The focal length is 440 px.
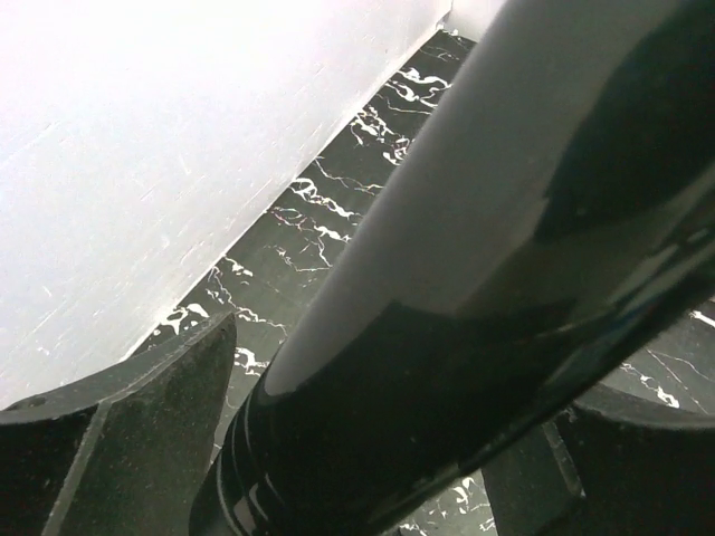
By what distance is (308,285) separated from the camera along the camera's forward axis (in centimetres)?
48.7

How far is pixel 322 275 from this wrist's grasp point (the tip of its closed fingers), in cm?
34.5

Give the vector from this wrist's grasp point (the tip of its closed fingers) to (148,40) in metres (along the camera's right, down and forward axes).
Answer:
(-0.142, -0.183, 0.160)

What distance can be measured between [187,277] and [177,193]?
107mm

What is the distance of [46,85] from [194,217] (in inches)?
7.33

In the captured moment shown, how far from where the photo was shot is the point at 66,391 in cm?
8.1

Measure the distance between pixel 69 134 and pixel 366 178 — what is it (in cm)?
33.7

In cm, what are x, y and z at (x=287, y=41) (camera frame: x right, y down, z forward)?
(-6.1, -22.8, 43.1)

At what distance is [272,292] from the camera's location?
19.08 inches

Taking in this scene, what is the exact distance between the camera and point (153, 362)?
0.096 meters

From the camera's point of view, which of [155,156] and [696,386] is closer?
[155,156]

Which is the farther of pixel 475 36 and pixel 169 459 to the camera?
pixel 475 36

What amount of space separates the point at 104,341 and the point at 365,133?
1.317 feet

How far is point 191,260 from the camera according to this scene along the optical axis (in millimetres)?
469

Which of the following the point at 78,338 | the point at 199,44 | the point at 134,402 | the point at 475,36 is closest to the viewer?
the point at 134,402

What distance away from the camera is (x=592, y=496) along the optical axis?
0.216ft

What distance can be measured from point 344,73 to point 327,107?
0.156ft

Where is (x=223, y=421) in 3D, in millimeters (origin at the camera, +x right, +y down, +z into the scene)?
(-121, 145, 421)

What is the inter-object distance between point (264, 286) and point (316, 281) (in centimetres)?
5.9

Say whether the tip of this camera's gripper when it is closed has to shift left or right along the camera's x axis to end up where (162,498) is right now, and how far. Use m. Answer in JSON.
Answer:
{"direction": "left", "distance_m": 0.037}

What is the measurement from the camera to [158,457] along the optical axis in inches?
3.47

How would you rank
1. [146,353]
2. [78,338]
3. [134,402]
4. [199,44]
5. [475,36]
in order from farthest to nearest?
[475,36], [78,338], [199,44], [146,353], [134,402]

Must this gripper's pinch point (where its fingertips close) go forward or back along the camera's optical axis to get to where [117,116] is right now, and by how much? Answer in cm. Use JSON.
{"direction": "forward", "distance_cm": 17.0}

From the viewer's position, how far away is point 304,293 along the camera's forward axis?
483 mm

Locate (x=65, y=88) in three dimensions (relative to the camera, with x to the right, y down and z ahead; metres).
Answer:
(-0.183, -0.118, 0.279)

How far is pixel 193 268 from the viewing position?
1.570 feet
